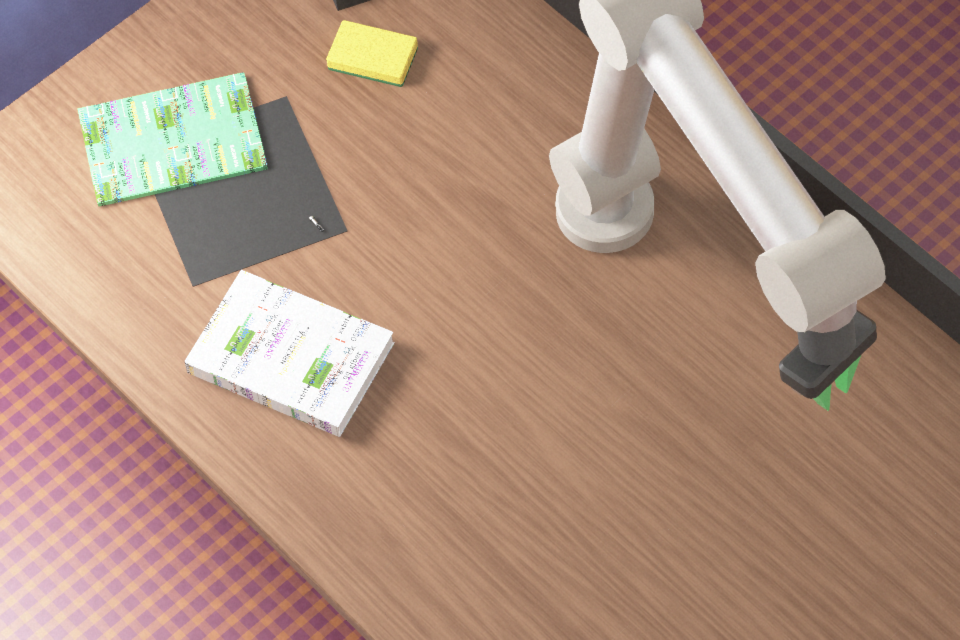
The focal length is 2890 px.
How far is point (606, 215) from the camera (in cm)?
397.5
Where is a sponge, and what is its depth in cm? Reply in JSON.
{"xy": [372, 53], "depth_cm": 416.5}
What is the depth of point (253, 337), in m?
3.926
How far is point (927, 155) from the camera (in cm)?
479.8
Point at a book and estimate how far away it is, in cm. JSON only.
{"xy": [290, 353], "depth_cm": 391.1}
